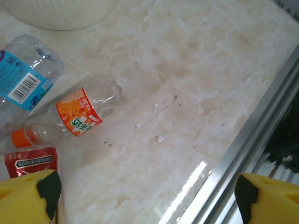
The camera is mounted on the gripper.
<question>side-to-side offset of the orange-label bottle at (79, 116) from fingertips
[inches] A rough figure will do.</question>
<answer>Left 3 inches</answer>
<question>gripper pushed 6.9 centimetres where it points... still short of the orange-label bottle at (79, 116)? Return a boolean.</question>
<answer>True</answer>
